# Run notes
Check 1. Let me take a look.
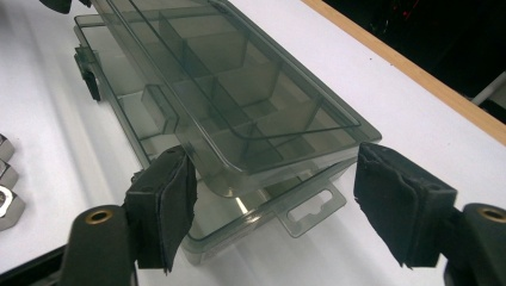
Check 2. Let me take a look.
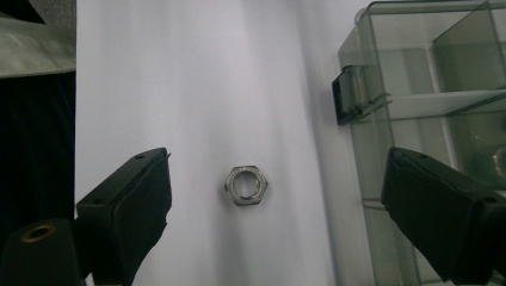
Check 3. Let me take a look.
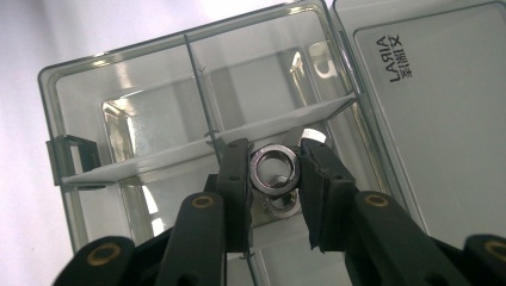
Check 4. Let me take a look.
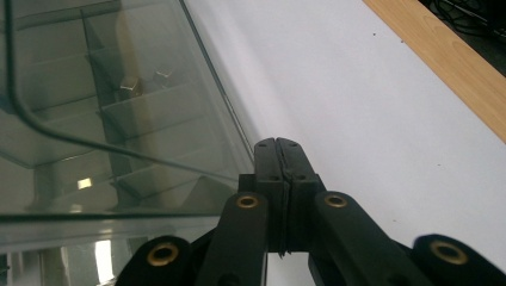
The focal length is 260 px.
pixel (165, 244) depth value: 5.8 centimetres
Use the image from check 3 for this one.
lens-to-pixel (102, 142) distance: 15.0 centimetres
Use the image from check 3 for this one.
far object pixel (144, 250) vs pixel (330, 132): pixel (330, 132)
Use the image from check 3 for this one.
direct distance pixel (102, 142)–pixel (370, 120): 14.3 centimetres
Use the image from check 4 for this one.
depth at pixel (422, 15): 32.1 centimetres
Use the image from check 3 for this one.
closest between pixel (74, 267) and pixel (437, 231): pixel (74, 267)
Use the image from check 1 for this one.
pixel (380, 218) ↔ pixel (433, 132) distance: 24.0 centimetres
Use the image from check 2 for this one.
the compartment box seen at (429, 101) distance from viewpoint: 12.7 centimetres
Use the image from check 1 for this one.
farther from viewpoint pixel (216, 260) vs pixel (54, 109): pixel (54, 109)
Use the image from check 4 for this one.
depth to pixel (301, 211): 7.9 centimetres
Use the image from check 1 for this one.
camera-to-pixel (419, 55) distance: 149.2 centimetres
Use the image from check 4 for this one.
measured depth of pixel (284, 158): 9.3 centimetres
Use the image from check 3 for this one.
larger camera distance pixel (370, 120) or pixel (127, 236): pixel (127, 236)
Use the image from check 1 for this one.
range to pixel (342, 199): 14.7 centimetres
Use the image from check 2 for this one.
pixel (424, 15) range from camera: 13.5 centimetres
